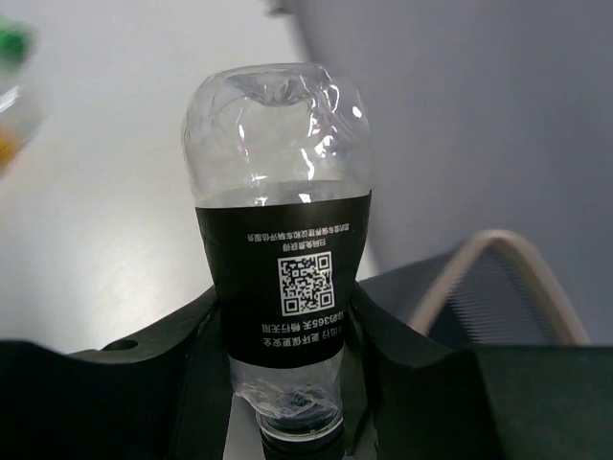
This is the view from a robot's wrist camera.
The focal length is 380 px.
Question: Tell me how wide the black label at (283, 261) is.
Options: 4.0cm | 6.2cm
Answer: 4.0cm

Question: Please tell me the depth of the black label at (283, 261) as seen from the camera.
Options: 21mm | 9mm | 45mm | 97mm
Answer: 97mm

